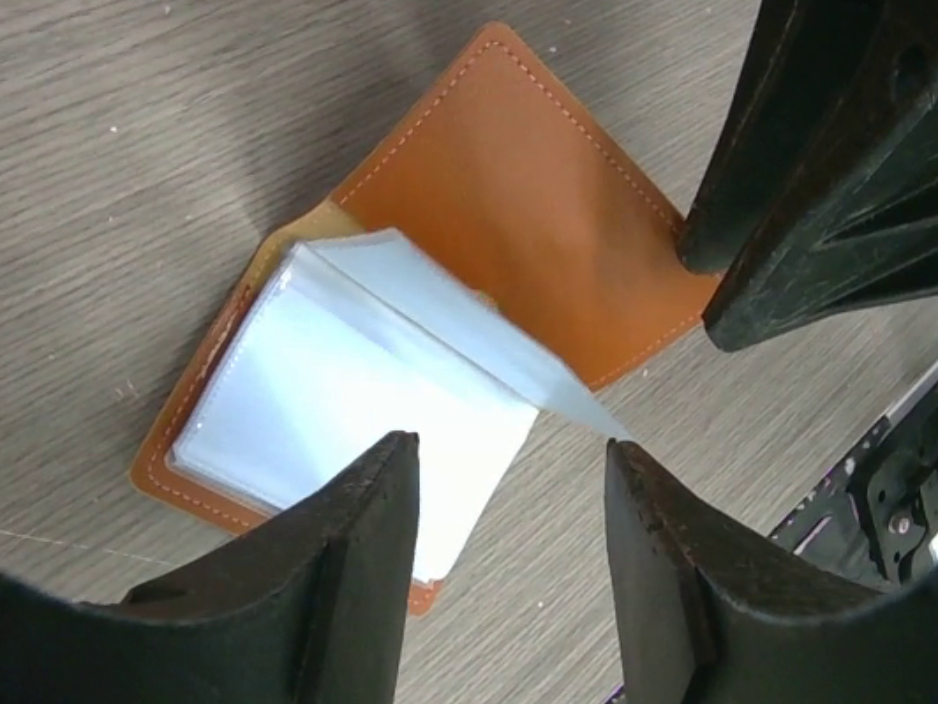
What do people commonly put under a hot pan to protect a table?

A trivet or heatproof mat

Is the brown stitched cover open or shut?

It is open

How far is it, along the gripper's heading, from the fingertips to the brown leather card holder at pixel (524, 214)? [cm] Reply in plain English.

7.1 centimeters or so.

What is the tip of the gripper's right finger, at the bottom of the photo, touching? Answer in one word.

Paper

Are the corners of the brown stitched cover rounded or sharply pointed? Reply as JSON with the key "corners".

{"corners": "rounded"}

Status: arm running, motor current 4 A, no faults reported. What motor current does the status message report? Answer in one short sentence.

The motor current is 4 A.

